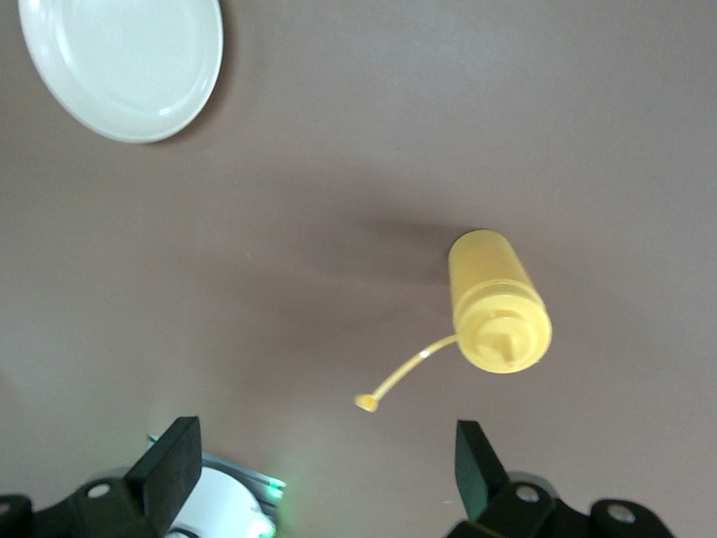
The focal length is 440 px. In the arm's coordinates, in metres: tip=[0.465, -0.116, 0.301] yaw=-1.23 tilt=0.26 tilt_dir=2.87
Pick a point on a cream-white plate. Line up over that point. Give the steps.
Cream-white plate: pixel (123, 62)
Where the gripper would land: (392, 233)
Offset right in the image ≈ -0.266 m
Offset up in the image ≈ 0.169 m
Image right, in the arm's axes = (cos(yaw), sin(yaw)) = (cos(-1.23), sin(-1.23)) = (0.334, -0.942)
Image up, in the arm's axes = (-sin(yaw), cos(yaw)) = (0.942, 0.334)
Move = offset right · image right + offset up · image up = -0.266 · (0.334, -0.942) + 0.169 · (0.942, 0.334) = (0.070, 0.307) m
New position = tip + move = (0.465, -0.116) + (0.070, 0.307) = (0.535, 0.191) m
Distance to move = √(0.070² + 0.307²) = 0.315 m
Lined up to begin with (within 0.02 m)? 0.315 ≥ 0.02, so no
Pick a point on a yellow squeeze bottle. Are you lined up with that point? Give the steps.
Yellow squeeze bottle: pixel (499, 303)
Where the gripper would land: (392, 233)
Offset right in the image ≈ 0.082 m
Offset up in the image ≈ -0.003 m
Image right, in the arm's axes = (cos(yaw), sin(yaw)) = (cos(-1.23), sin(-1.23)) = (0.334, -0.942)
Image up, in the arm's axes = (-sin(yaw), cos(yaw)) = (0.942, 0.334)
Move = offset right · image right + offset up · image up = 0.082 · (0.334, -0.942) + (-0.003) · (0.942, 0.334) = (0.025, -0.078) m
New position = tip + move = (0.465, -0.116) + (0.025, -0.078) = (0.490, -0.194) m
Distance to move = √(0.025² + (-0.078)²) = 0.082 m
Lined up (within 0.02 m)? 0.082 ≥ 0.02, so no
